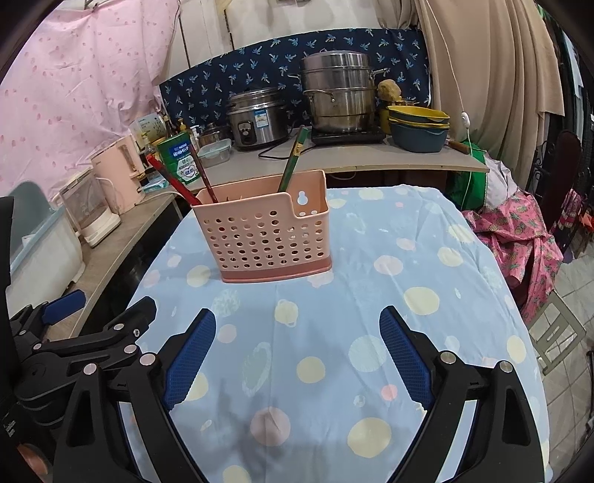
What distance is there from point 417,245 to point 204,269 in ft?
1.273

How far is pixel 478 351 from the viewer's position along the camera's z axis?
0.208 meters

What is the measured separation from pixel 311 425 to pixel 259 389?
7.5 cm

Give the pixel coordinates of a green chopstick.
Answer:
(293, 159)

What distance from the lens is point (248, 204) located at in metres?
0.275

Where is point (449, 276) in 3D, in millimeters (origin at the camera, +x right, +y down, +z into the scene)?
(240, 42, 308)

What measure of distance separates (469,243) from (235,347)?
0.438 meters

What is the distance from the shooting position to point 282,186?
292 mm

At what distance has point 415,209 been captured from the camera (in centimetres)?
45.7

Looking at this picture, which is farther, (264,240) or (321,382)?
(264,240)

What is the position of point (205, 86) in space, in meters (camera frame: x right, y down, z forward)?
(-0.496, -0.872, 0.924)

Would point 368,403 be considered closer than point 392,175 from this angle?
Yes

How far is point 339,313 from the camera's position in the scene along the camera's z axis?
0.297m

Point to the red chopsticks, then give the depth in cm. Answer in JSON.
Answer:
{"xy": [174, 182], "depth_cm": 24.4}

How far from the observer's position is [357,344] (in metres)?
0.259

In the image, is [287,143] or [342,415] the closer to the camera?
[342,415]

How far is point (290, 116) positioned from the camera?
106.5 cm

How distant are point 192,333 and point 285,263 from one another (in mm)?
263

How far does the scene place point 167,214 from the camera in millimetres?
721
